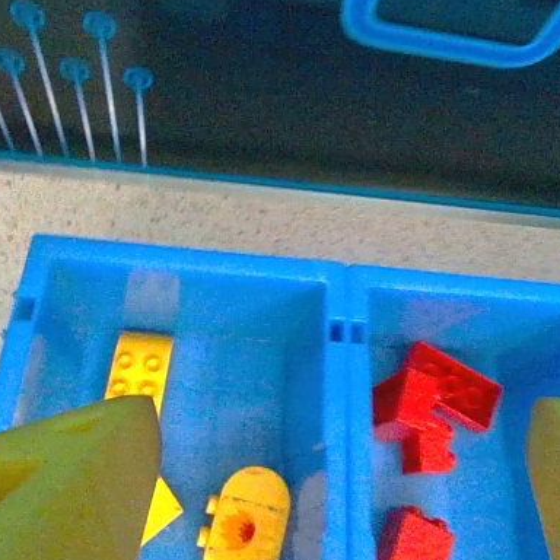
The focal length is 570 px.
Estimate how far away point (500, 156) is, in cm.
43.6
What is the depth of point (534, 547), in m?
0.342
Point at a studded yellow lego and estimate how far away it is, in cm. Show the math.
Position in the image: (244, 540)
Opposite edges: (213, 518), (288, 518)
Apparent size = 288 - 213 = 75 px
True size ~ 3.9 cm
Depth = focal length * true size / apparent size = 570 * 3.9 / 75 = 29.6 cm
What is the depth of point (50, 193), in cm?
39.3
